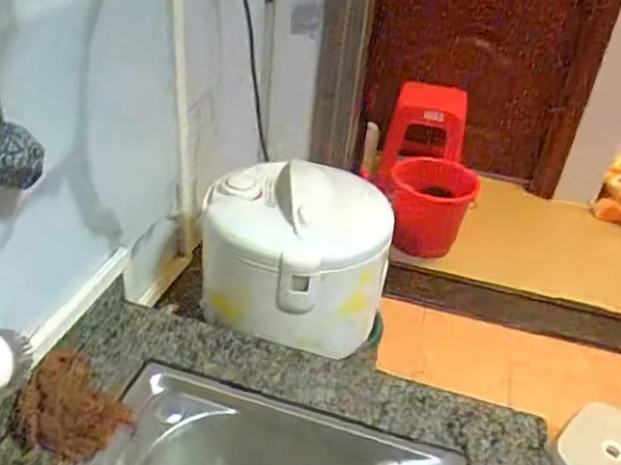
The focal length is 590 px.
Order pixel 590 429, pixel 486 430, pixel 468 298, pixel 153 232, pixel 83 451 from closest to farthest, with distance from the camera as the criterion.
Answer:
1. pixel 83 451
2. pixel 486 430
3. pixel 153 232
4. pixel 590 429
5. pixel 468 298

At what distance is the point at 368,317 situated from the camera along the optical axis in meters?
1.034

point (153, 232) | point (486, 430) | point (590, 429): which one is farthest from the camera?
point (590, 429)

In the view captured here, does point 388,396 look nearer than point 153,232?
Yes

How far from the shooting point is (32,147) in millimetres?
529

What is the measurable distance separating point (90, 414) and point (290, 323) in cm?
41.3

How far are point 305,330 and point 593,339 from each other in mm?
2030

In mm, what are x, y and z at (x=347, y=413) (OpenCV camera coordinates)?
(44, 219, 718)

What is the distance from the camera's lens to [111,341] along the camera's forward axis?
0.750 meters

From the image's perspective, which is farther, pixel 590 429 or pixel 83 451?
pixel 590 429

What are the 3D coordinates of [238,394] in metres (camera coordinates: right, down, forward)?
(-0.090, 0.201, 0.731)

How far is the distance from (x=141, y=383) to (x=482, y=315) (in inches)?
85.15

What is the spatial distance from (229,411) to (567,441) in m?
1.157

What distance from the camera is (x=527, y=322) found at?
2664 millimetres

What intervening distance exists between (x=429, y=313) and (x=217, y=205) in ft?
6.427

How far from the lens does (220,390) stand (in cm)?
73.3

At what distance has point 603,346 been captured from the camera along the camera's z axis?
2645 mm

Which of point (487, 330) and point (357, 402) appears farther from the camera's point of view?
point (487, 330)

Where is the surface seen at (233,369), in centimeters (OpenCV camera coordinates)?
(-10.0, 17.7, 75.6)

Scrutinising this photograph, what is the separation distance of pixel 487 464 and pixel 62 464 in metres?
0.467

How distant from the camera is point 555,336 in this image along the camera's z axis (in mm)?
2680

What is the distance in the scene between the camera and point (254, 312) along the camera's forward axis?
0.984 m

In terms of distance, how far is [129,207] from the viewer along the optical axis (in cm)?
107.6
